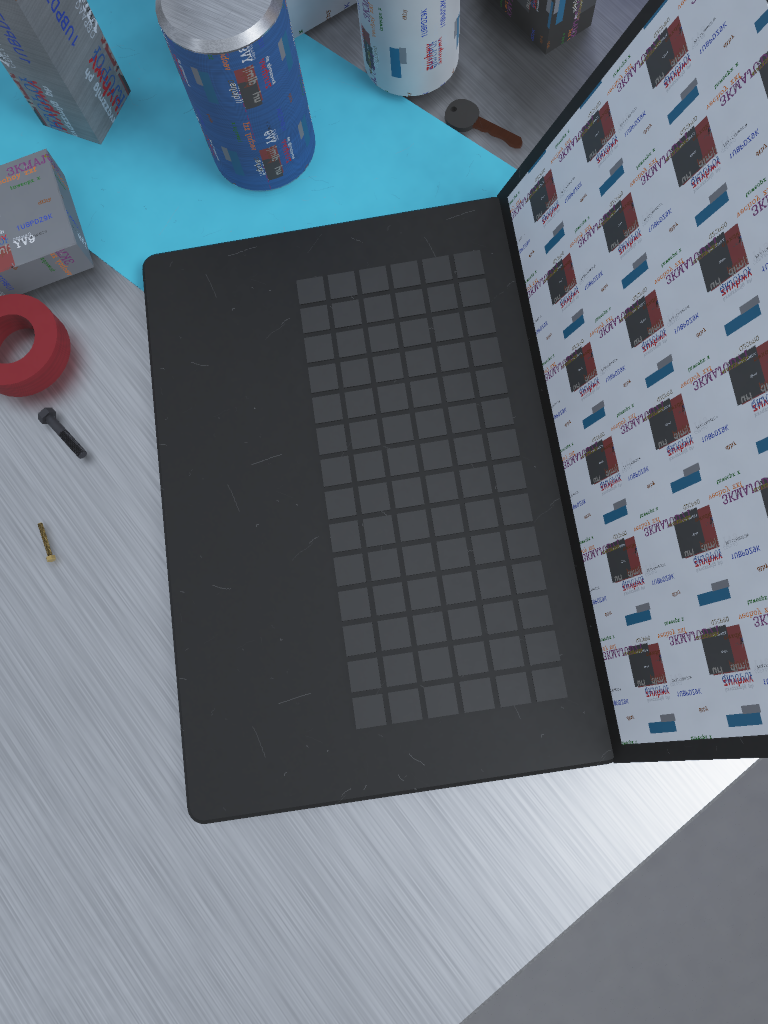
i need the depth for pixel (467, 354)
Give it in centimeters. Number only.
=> 49.0
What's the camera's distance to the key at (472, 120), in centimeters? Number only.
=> 54.0
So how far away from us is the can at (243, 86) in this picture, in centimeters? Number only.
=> 44.8
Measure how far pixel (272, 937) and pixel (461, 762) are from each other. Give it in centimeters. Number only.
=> 13.2
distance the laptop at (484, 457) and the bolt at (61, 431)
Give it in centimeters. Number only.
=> 24.9
